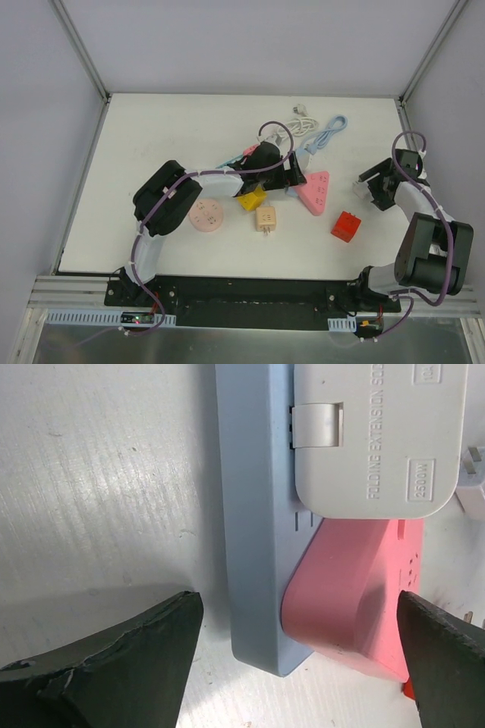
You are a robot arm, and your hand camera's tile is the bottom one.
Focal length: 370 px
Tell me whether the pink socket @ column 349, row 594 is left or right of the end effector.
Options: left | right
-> right
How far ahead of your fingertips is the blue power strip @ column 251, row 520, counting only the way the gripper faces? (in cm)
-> 1.0 centimeters
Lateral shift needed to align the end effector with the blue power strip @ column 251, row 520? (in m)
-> Left by 0.015 meters
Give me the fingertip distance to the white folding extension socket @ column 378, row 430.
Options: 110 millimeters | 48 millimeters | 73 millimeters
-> 73 millimeters
